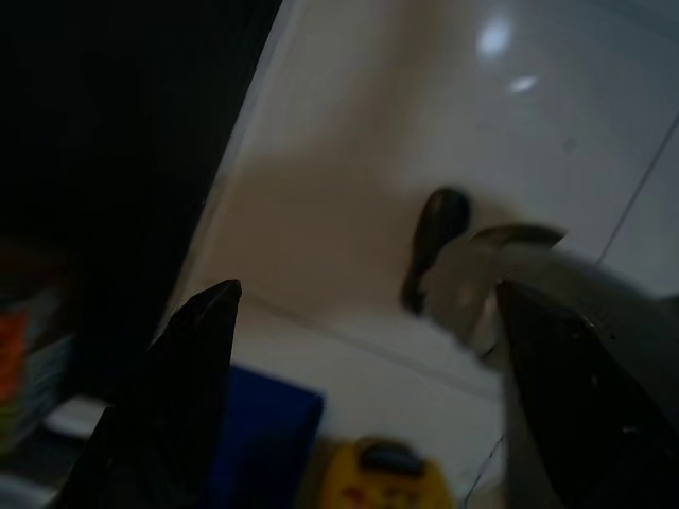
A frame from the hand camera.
Could you estimate how much farther point 214,129 is from the camera than point 553,354?
[A] 732 mm
[B] 521 mm
Answer: [B] 521 mm
How far away does point 337,45 sit from the point where this was shot?
[A] 847 mm
[B] 405 mm
[C] 1226 mm
[D] 586 mm
Answer: [D] 586 mm
What distance separates point 430,396 from the camera?
[A] 2306 mm
[B] 688 mm
[C] 1259 mm
Answer: [B] 688 mm
Range to point 359,66?
[A] 1248 mm
[B] 590 mm
[C] 2637 mm
Answer: [B] 590 mm
Is point 190,238 more than 1100 mm from where the picture was taken?
[A] No
[B] Yes
Answer: [A] No
Tell me the distance from the camera to point 423,371.
[A] 1226 mm
[B] 374 mm
[C] 677 mm
Answer: [C] 677 mm
